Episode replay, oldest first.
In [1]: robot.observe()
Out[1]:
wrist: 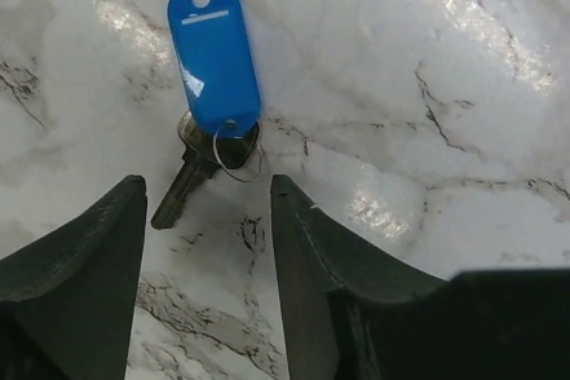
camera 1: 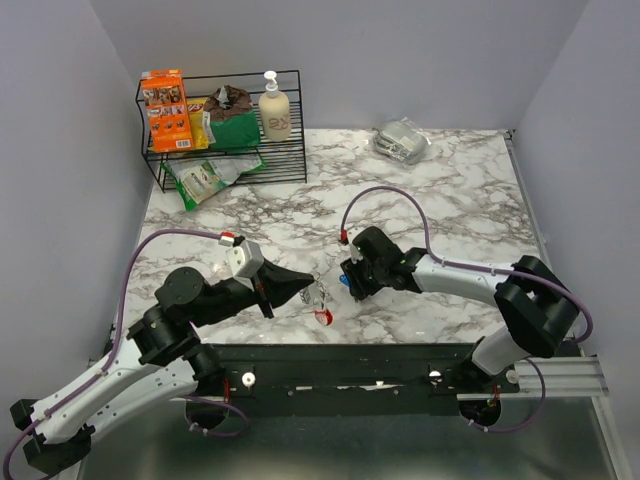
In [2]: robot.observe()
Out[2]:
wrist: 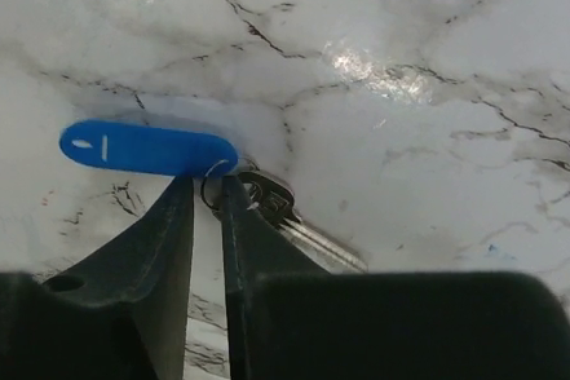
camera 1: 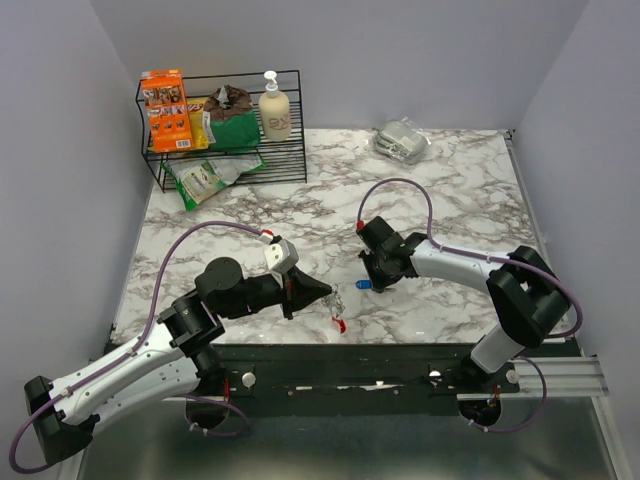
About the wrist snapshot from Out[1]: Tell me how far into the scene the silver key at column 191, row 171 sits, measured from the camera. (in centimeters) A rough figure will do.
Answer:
16 cm.
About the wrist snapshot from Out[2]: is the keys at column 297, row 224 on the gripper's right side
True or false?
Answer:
True.
